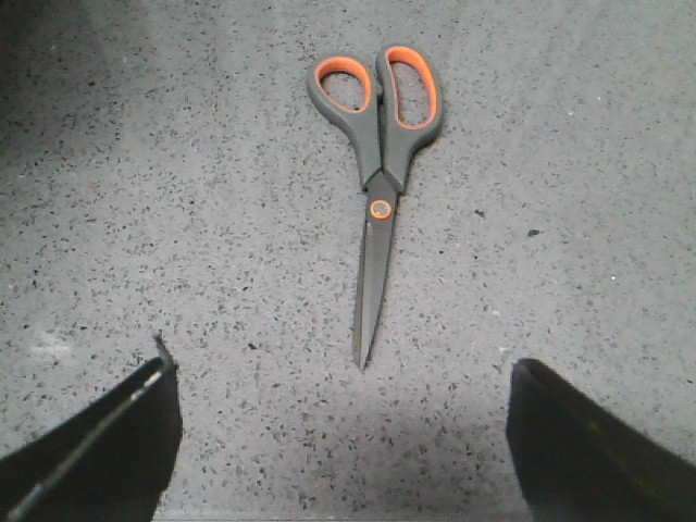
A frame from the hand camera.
1. What distance is the scissors from the robot's fingertips? Give it in millimetres. A rough figure will do. Answer in a sentence.
Distance from the claw tips to the scissors is estimated at 196 millimeters.
